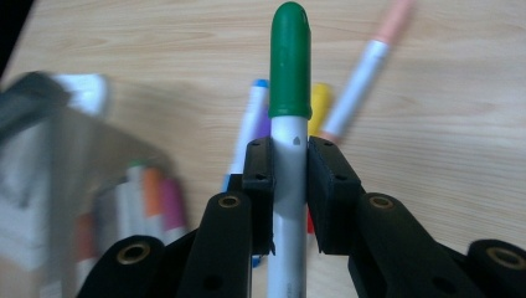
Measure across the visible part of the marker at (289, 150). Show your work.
True span ≈ 1.1 cm
Endpoints: (272, 150), (305, 150)
Span in the image = 305 - 272 = 33 px
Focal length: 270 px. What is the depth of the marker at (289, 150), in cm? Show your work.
Depth = focal length · true span / span in the image = 270 · 1.1 / 33 = 9.0 cm
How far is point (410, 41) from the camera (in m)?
0.211
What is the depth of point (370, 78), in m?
0.205
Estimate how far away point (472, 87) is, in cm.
18.7
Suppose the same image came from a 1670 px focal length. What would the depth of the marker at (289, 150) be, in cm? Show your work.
Depth = focal length · true span / span in the image = 1670 · 1.1 / 33 = 55.7 cm
